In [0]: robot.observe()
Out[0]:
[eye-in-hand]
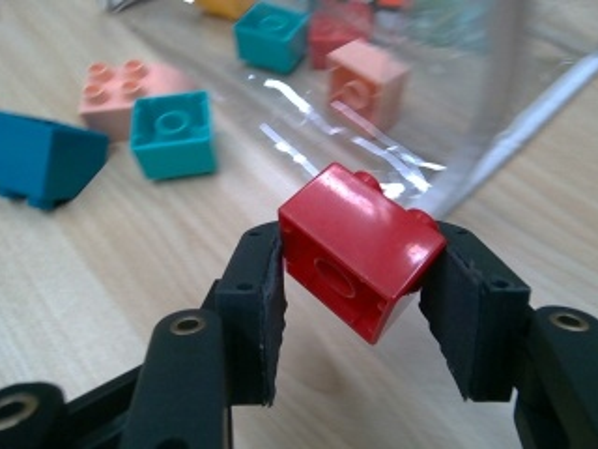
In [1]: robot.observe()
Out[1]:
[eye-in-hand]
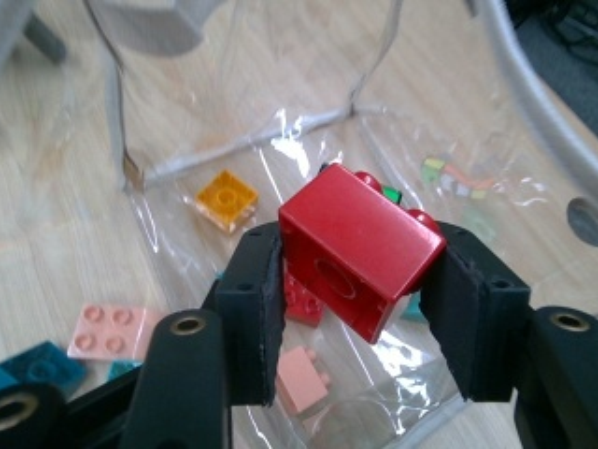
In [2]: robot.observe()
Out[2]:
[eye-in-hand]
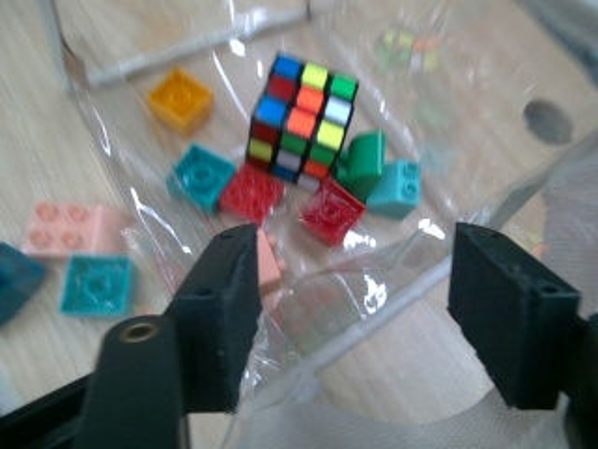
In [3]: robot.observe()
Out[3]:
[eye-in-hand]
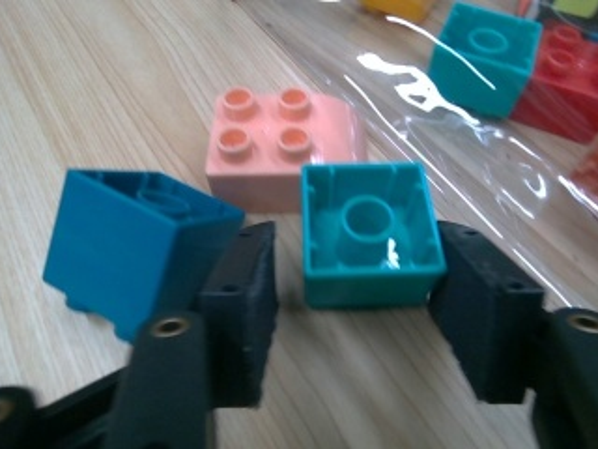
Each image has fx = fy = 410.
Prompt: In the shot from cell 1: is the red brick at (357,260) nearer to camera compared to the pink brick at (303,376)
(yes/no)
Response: Yes

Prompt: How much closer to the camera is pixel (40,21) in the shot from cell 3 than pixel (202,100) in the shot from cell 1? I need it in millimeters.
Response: 167mm

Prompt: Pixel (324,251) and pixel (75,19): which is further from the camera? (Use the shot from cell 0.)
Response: Pixel (75,19)

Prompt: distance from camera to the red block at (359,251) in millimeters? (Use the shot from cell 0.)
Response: About 85mm

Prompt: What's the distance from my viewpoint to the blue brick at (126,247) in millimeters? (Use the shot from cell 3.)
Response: About 89mm

